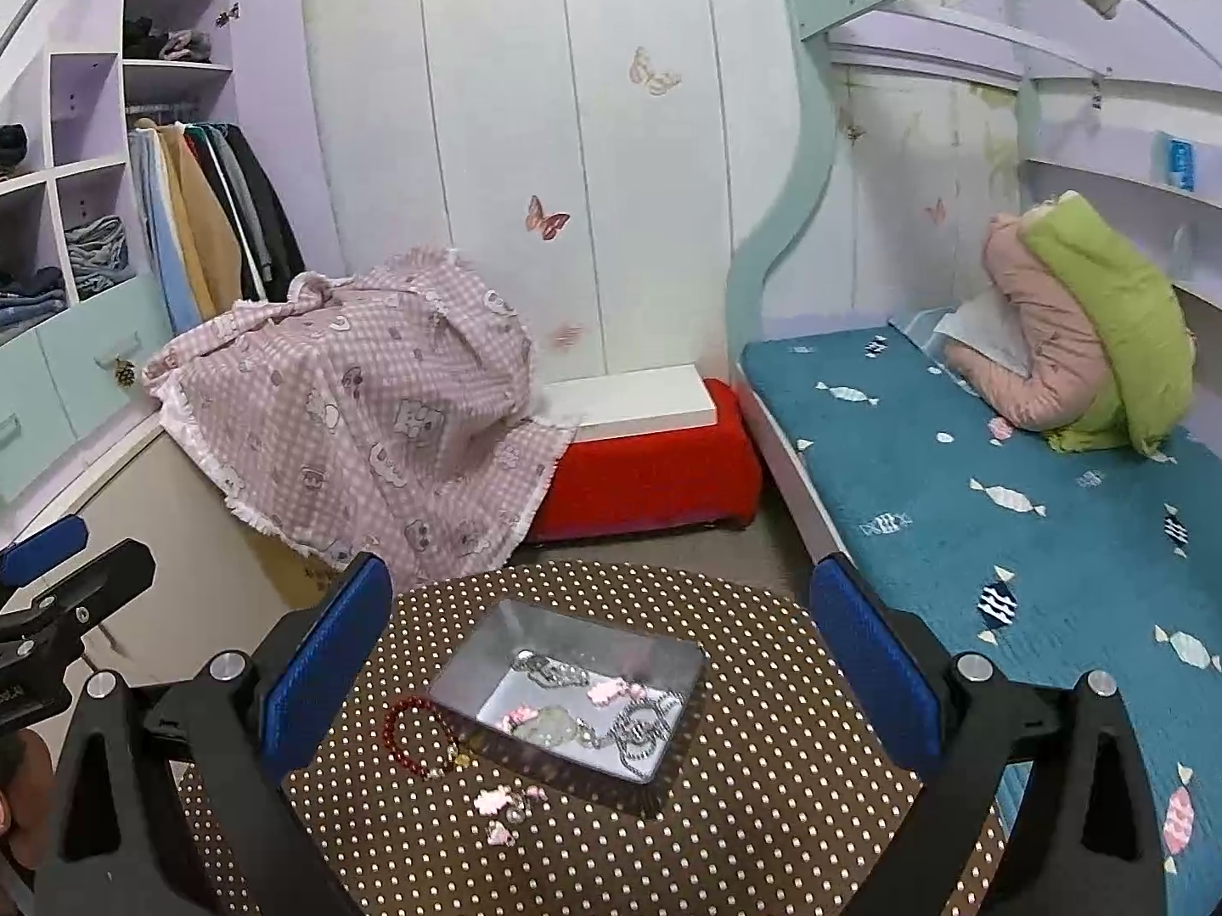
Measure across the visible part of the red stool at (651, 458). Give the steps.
Real size ≈ 51.0 cm
Edge pixels: (557, 466), (754, 450)
Size in pixels = √((754 - 557)² + (466 - 450)²) = 198 px
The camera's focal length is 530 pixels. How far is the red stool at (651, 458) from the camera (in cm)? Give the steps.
Depth = focal length × real size / size in pixels = 530 × 51.0 / 198 = 136.5 cm
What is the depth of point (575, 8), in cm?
110.2
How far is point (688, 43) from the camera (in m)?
1.15
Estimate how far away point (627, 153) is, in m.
1.30
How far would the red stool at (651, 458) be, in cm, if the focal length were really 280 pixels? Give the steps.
Depth = focal length × real size / size in pixels = 280 × 51.0 / 198 = 72.1 cm
